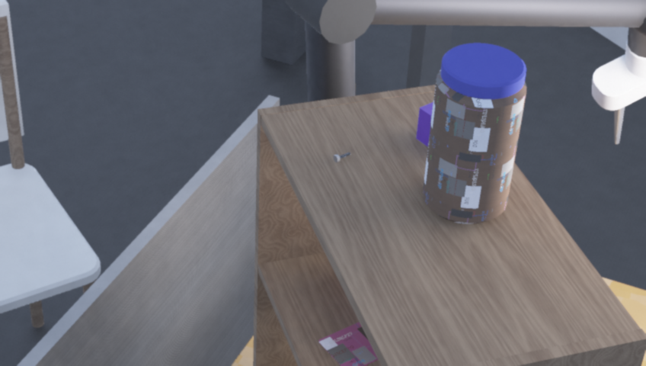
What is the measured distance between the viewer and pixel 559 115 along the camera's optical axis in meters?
3.729

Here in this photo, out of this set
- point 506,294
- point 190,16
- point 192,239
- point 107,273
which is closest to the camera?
point 506,294

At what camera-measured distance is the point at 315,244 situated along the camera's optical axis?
1332mm

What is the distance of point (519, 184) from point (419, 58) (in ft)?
5.563

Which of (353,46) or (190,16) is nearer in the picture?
(353,46)

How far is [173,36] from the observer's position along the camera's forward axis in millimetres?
4004

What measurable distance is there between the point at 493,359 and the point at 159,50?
10.192 ft

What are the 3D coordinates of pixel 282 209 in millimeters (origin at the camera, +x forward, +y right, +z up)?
(1288, -43, -28)

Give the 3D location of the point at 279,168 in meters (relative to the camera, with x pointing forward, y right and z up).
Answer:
(1.255, -0.044, 0.015)

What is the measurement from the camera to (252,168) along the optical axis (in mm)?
2015

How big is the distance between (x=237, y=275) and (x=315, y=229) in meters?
1.026

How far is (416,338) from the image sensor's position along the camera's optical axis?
96.2 cm

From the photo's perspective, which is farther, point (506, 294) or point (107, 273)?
point (107, 273)

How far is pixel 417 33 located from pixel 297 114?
63.05 inches

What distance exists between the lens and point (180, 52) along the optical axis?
3.924 metres

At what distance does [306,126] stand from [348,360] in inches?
9.25

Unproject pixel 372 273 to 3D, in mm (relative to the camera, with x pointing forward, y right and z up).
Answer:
(1023, 42, -76)

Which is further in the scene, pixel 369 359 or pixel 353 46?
pixel 353 46

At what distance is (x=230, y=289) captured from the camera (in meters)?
2.078

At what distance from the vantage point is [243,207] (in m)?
2.026

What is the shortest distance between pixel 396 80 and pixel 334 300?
2617 mm

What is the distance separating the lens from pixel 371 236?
1.063m

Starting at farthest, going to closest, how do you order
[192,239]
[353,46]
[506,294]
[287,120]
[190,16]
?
[190,16], [192,239], [353,46], [287,120], [506,294]
